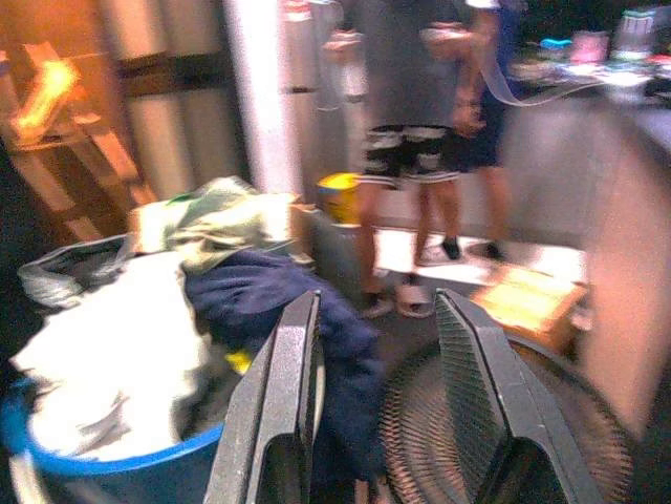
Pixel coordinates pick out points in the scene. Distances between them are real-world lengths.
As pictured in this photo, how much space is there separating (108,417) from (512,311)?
991 millimetres

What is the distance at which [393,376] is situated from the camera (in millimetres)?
553

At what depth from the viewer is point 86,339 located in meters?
0.41

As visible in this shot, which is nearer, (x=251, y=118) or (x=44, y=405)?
(x=44, y=405)

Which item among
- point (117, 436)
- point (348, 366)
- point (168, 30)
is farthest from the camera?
point (168, 30)

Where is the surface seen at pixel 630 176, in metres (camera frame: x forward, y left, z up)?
(0.821, -0.568, 0.134)

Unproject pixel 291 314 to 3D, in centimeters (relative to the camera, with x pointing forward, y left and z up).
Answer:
(9.2, 1.0, -1.5)

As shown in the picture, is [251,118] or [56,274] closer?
[56,274]

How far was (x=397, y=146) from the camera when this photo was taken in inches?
51.39

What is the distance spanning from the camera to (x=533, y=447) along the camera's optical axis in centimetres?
6.8

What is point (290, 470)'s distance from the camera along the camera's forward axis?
7.2 cm

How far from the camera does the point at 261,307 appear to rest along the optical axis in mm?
428

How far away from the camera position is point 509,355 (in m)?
0.08

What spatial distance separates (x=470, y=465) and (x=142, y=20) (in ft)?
4.11

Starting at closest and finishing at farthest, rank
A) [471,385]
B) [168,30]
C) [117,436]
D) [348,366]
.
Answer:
[471,385], [117,436], [348,366], [168,30]

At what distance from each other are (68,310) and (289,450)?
0.49m

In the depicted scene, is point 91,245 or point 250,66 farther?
point 250,66

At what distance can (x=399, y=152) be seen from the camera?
4.306 feet

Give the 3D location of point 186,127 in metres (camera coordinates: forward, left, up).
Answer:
(1.024, 0.365, 0.286)

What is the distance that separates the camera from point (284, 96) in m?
1.23

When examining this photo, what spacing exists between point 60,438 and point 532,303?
3.494 ft

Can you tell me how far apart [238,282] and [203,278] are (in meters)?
0.04

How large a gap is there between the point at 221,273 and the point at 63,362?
170 mm
